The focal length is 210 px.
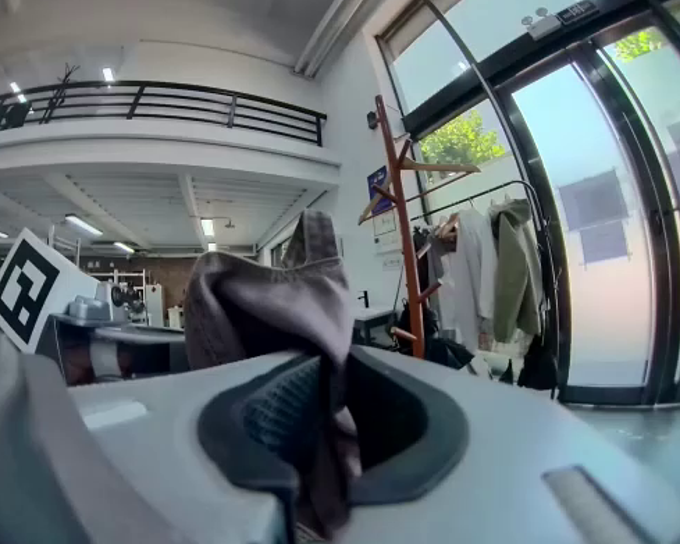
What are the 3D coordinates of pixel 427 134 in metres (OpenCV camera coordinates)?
(0.883, -1.350, 1.726)

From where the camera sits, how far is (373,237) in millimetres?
2089

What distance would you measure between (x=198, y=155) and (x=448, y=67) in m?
2.72

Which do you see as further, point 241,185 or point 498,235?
point 241,185

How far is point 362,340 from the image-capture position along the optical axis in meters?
1.73

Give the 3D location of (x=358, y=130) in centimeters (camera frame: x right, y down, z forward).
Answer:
(21.8, -167.4, 214.2)

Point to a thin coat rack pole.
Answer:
(402, 228)

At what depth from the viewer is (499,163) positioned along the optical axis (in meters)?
1.24

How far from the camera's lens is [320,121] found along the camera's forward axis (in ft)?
9.19

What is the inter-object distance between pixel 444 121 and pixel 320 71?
2.73 meters

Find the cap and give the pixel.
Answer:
(274, 297)

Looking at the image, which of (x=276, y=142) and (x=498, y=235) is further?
(x=276, y=142)

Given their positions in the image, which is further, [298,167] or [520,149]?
[298,167]

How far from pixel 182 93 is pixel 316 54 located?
214.6 cm

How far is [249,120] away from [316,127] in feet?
3.28

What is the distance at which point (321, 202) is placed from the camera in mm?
3004

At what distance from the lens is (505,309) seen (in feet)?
2.78

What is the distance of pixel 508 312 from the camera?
83.6cm

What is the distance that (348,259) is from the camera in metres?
2.51
